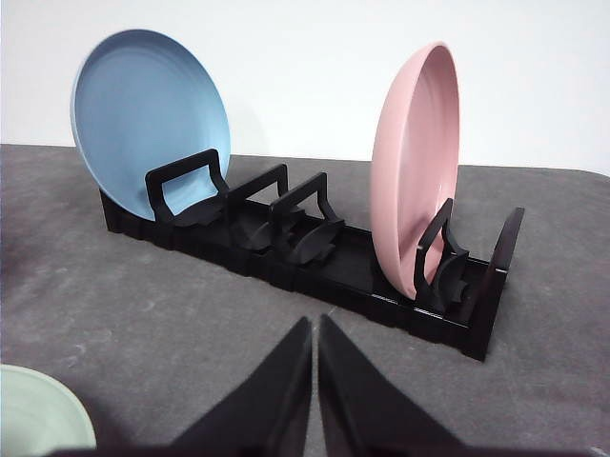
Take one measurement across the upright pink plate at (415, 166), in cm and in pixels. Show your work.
Actual span ≈ 17.4 cm
Edge pixels: (404, 293), (424, 47)
Span in pixels = sqrt((424 - 404)^2 + (293 - 47)^2) = 247 px
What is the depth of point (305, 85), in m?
0.683
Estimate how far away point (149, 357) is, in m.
0.312
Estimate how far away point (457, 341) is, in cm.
32.7
